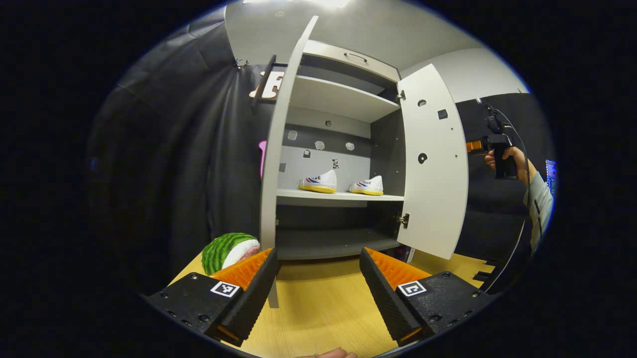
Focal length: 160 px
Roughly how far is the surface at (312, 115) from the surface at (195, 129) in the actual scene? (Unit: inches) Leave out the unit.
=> 22.8
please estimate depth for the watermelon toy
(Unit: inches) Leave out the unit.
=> 14.6
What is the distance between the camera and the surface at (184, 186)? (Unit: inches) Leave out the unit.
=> 20.8
